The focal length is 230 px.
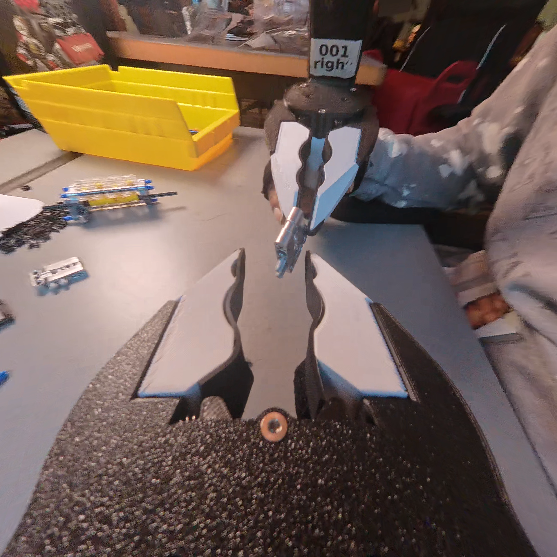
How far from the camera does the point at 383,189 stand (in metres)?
0.315

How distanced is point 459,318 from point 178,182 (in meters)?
0.415

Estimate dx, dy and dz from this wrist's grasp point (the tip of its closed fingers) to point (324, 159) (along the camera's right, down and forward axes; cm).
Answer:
(3.8, -8.3, 3.9)

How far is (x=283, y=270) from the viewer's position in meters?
0.143

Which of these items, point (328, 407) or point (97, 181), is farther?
point (97, 181)

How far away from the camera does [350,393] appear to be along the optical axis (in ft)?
0.210

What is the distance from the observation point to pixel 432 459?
5.0 cm

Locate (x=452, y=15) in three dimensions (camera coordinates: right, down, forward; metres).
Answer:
(0.680, -1.023, 0.910)

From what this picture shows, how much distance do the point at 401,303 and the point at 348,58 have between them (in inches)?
8.63

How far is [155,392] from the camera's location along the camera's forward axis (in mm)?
63

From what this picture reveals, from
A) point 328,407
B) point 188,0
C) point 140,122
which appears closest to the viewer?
point 328,407

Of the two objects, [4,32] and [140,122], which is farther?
[4,32]

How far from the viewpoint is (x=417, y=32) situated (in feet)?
3.342

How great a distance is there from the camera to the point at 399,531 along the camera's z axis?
39 millimetres

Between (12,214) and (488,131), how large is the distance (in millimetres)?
577

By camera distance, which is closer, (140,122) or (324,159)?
(324,159)

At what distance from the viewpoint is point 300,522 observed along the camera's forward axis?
4.0 cm

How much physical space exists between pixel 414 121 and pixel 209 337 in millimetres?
1054

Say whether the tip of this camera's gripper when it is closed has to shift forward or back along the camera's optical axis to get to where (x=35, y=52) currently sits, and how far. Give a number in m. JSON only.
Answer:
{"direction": "forward", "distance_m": 0.267}

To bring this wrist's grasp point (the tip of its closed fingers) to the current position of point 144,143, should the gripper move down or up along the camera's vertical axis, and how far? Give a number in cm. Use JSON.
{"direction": "up", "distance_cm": 20.7}

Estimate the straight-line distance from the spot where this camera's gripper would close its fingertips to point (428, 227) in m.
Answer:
0.315

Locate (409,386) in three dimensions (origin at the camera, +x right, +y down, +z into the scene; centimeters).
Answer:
(3.6, 3.0, 6.5)

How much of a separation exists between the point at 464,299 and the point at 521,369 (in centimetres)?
8.3

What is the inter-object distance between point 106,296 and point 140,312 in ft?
0.137

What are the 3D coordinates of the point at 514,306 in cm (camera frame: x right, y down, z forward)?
(19.3, 2.3, 19.2)

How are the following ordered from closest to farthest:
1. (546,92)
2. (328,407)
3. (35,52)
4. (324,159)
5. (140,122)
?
1. (328,407)
2. (324,159)
3. (546,92)
4. (140,122)
5. (35,52)

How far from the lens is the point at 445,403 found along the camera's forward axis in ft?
0.199
